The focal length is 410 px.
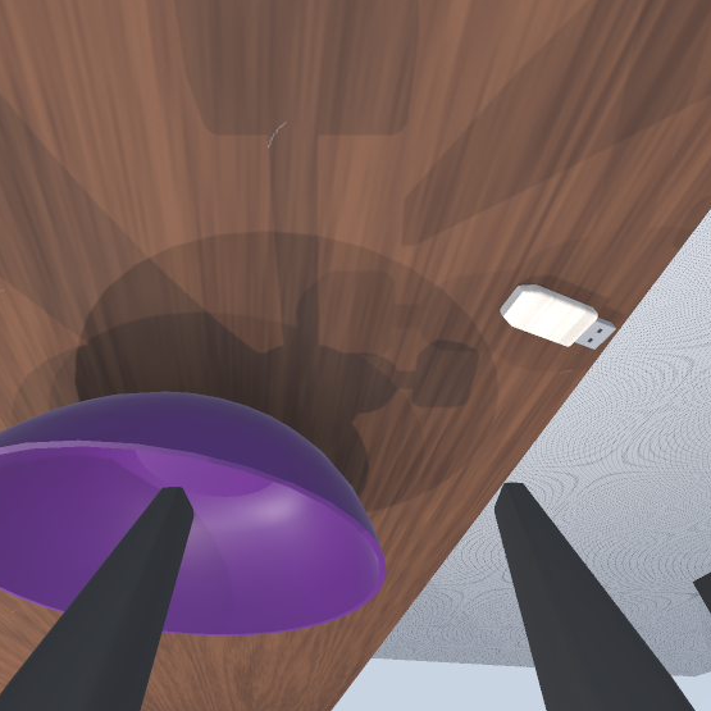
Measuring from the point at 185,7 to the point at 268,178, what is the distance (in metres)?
0.04

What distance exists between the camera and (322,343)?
179 mm

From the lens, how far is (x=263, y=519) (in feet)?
0.85

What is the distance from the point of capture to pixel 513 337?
175 mm

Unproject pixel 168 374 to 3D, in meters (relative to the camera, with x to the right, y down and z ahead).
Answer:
(-0.088, 0.009, 0.192)

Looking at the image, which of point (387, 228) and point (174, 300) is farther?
point (174, 300)

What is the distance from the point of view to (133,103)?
119 mm

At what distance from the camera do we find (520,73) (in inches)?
4.48

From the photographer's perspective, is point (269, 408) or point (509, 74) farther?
point (269, 408)

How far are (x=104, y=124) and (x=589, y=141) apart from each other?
0.484ft

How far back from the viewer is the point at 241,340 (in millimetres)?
178

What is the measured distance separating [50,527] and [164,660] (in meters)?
0.45

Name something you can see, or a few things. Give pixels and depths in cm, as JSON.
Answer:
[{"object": "bowl", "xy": [240, 523], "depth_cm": 26.2}, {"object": "plug", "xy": [555, 317], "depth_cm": 16.0}]

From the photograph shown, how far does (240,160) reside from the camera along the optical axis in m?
0.13

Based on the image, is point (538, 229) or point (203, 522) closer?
point (538, 229)

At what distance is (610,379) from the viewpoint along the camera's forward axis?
4.792 feet

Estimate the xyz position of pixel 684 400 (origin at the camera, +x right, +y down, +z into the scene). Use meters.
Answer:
(1.230, 0.168, 1.528)
